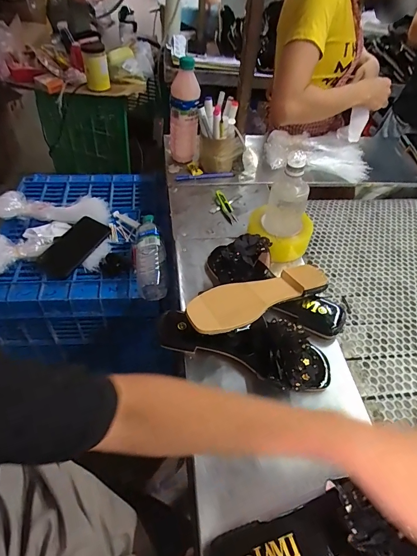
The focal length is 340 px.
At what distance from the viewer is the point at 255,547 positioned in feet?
1.152

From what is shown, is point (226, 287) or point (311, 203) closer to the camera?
point (226, 287)

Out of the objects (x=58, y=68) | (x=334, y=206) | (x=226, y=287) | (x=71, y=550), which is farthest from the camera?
(x=58, y=68)

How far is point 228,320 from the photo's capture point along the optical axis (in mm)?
494

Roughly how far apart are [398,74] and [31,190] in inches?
56.27

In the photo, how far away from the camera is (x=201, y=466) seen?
0.407 metres

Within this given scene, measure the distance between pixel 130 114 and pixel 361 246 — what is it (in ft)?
4.223

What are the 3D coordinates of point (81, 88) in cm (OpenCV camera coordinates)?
(-49.9, -74.4, 135.0)

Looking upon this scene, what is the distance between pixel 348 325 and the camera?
1.996 ft

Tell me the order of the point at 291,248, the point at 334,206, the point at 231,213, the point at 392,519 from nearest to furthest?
the point at 392,519 < the point at 291,248 < the point at 231,213 < the point at 334,206

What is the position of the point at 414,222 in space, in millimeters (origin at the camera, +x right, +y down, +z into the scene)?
(511, -137, 854)

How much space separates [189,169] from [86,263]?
1.121 ft

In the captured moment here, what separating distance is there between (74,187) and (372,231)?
0.792 meters

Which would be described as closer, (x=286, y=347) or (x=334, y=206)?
(x=286, y=347)

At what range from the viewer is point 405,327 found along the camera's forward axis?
61.9cm

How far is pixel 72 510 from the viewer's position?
0.414 m

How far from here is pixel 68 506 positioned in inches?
16.36

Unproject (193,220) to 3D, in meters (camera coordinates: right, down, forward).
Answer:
(-0.033, -0.123, 0.739)

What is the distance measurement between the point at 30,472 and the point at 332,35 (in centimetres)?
101.2

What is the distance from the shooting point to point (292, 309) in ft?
1.839

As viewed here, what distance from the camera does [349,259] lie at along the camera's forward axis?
0.739 metres

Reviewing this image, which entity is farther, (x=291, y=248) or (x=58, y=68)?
(x=58, y=68)

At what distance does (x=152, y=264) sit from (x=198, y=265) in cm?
10.3
